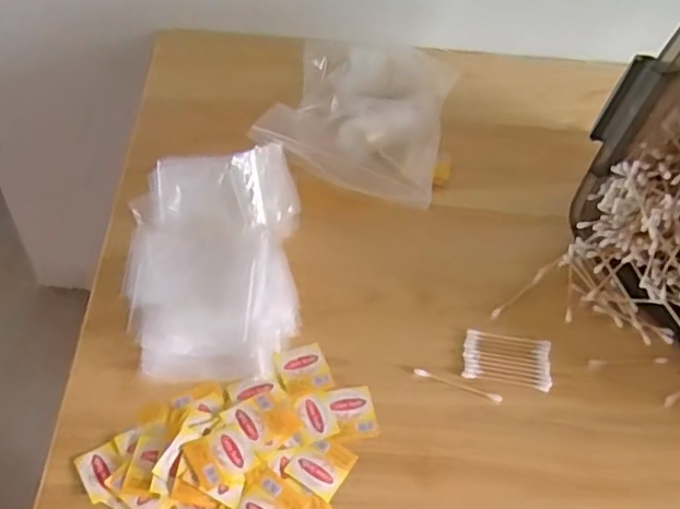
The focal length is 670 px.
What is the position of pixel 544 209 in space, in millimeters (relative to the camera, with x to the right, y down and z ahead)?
(201, -44, 652)

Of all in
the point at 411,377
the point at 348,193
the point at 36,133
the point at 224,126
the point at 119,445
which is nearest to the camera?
the point at 119,445

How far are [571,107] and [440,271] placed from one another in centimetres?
30.0

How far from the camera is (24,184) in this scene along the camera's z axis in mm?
972

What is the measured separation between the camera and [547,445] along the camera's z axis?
0.509m

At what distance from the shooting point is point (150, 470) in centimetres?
46.7

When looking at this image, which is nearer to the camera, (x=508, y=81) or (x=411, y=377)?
(x=411, y=377)

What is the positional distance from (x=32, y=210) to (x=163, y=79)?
0.406 meters

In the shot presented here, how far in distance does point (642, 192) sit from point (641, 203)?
0.010 m

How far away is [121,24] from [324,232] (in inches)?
17.69

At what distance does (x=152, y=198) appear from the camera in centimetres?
58.0

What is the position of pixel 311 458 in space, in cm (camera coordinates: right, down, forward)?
(-2.1, 14.9, 48.6)

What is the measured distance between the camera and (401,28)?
0.838m

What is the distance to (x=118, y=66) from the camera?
2.902 feet

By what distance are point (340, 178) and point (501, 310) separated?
198 millimetres

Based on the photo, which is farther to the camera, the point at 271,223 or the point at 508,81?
the point at 508,81

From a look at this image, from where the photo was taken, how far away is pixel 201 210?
22.94 inches

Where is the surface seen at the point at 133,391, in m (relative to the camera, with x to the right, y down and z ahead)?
(-0.157, 0.104, 0.506)

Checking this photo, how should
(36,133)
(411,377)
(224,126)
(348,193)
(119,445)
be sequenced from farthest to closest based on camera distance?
(36,133), (224,126), (348,193), (411,377), (119,445)

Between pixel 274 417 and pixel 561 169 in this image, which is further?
pixel 561 169

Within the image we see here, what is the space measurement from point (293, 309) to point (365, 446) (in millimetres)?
124

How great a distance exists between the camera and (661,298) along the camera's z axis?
0.590 m

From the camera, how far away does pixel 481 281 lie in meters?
0.603
